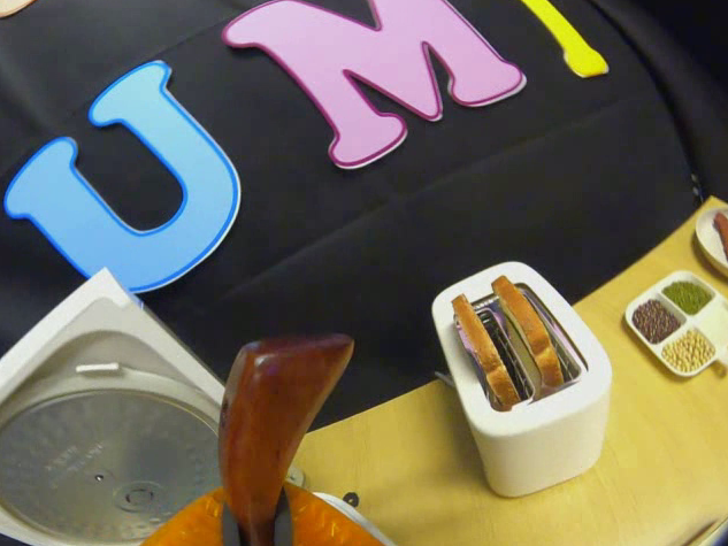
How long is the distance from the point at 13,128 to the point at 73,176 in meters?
0.166

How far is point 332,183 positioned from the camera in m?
0.472

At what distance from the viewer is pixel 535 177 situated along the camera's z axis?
515 mm

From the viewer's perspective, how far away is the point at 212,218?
1.460 ft

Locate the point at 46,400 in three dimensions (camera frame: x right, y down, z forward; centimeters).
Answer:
(-15.3, 6.9, 12.0)

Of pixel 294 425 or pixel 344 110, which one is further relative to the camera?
pixel 344 110

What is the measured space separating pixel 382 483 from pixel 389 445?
6.4 cm

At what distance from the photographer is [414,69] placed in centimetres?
43.6

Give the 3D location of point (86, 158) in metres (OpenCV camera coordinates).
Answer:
(-0.352, -0.197, 0.373)

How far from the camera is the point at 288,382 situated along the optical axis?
0.085 m

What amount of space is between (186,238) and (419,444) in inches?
16.92

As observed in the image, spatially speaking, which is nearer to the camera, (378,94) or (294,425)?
(294,425)

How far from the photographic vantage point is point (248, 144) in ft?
1.411

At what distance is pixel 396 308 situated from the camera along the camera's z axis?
21.69 inches

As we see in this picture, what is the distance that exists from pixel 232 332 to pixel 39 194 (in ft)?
1.243

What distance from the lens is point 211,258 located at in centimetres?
46.3

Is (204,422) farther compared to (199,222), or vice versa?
(199,222)

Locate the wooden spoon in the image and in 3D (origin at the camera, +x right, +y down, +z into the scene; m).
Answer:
(267, 422), at (-0.023, 0.043, 0.085)
